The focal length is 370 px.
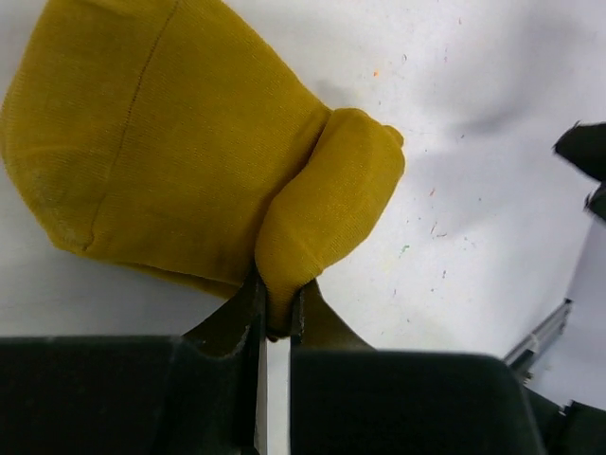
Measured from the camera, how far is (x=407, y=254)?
9.30 inches

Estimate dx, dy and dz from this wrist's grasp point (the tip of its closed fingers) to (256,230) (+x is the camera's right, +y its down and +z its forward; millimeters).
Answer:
(-10, -17, -19)

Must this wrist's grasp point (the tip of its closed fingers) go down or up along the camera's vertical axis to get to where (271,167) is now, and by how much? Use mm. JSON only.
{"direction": "up", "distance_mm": 39}

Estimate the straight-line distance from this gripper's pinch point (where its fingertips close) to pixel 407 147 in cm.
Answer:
10.4

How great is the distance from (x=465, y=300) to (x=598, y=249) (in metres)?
0.45

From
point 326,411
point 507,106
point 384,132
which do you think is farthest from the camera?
point 507,106

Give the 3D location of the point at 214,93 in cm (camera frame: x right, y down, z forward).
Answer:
(-2.6, -4.1, 11.1)

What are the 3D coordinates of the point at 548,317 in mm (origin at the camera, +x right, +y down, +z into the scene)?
(395, 139, 586)

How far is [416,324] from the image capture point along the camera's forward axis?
0.28 metres

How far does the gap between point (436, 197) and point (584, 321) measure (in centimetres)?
61.2

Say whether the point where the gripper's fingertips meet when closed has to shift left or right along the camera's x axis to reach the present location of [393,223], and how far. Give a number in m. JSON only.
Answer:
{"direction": "right", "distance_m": 0.059}

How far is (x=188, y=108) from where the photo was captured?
0.354ft

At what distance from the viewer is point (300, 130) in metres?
0.13

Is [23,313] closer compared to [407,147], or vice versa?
[23,313]

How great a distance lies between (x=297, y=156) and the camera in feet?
0.43

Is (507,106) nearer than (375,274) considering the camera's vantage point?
No

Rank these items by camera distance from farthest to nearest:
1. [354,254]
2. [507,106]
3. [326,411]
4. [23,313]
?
[507,106] > [354,254] > [23,313] > [326,411]

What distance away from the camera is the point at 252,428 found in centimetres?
6.8

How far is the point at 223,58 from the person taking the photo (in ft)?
0.36

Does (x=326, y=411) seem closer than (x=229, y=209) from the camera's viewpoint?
Yes

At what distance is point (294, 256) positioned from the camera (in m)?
0.12

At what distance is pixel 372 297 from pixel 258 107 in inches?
5.64

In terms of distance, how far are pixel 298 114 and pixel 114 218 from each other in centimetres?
6.9

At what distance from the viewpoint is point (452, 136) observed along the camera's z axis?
22.9 cm

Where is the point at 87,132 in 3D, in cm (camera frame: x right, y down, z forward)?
(-5.5, -2.5, 9.4)

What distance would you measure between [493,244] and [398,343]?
14.0 cm

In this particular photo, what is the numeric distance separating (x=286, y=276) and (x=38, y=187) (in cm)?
7.0
